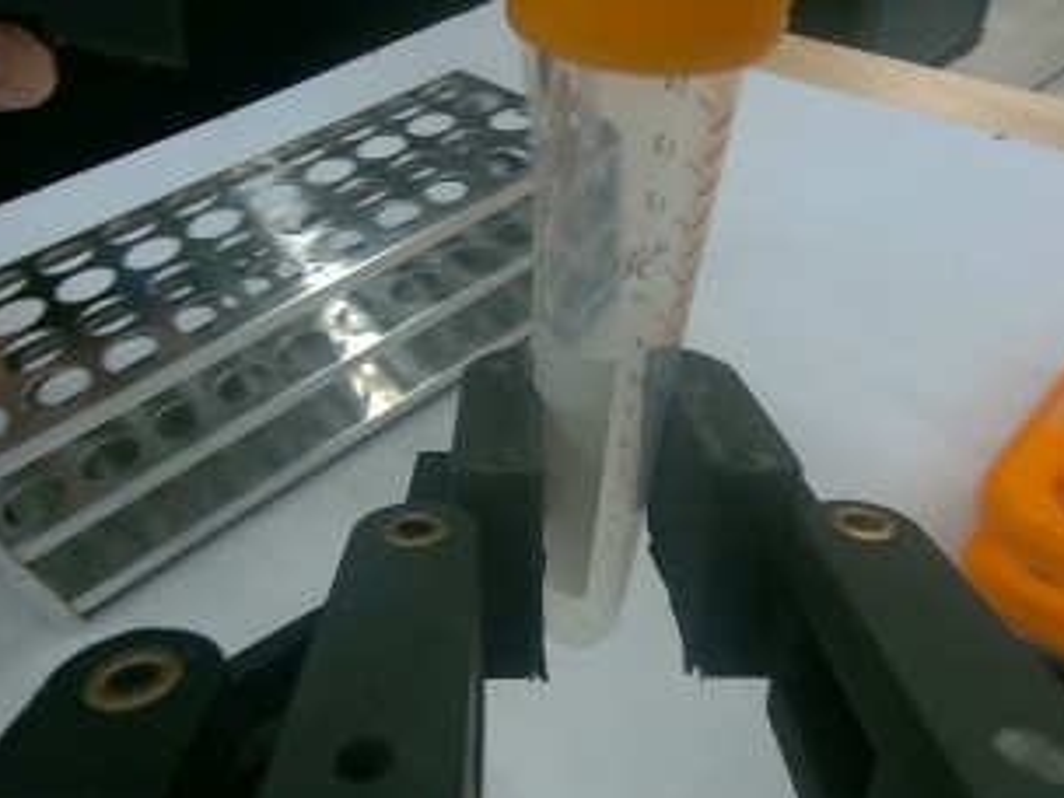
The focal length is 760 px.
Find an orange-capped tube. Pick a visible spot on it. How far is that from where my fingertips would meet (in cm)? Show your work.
Where the fingertips would meet: at (597, 463), depth ≈ 11.2 cm
Orange-capped tube: at (635, 36), depth ≈ 5.7 cm
Ahead = object depth - fingertip depth = 5.7 - 11.2 = -5.5 cm
Right of the fingertips ≈ -0.2 cm
Down from the fingertips ≈ -3.5 cm
Straight-line distance = √(ahead² + right² + down²) = √((-5.5)² + (-0.2)² + (-3.5)²) = 6.5 cm
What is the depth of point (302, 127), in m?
0.480
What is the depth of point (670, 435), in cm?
9.0
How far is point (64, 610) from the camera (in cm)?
23.5
